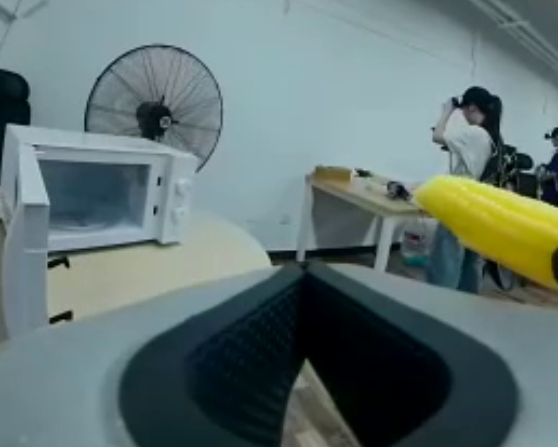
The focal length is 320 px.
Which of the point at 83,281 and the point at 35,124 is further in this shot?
the point at 35,124

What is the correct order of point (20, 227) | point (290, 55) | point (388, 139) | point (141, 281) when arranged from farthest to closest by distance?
point (388, 139)
point (290, 55)
point (141, 281)
point (20, 227)

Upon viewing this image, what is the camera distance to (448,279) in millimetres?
2058

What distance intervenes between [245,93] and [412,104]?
1.811 meters

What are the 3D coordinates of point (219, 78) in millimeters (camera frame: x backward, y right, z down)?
(-2122, -436, -1001)

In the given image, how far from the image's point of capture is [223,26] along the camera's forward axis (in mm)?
1983

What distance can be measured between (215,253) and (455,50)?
144.16 inches

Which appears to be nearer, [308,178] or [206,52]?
[206,52]

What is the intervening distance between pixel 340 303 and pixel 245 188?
247.9cm

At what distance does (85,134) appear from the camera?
0.814 meters

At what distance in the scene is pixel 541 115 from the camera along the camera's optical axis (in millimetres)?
4589

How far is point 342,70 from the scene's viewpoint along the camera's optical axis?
8.309 ft

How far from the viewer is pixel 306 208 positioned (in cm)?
283.1

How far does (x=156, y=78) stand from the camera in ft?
4.882

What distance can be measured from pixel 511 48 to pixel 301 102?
370.0 centimetres

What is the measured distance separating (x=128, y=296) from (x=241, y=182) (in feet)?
6.299

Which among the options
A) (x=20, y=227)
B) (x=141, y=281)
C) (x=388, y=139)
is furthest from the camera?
(x=388, y=139)

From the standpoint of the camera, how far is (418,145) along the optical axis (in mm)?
3241

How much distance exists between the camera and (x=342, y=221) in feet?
9.995

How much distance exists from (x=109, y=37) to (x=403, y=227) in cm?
317.2

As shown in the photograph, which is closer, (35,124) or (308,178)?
(35,124)

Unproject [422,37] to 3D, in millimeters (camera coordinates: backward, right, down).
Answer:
(-2791, 1519, -1841)

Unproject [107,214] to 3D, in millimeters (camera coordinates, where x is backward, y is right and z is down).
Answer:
(-873, -473, -3)
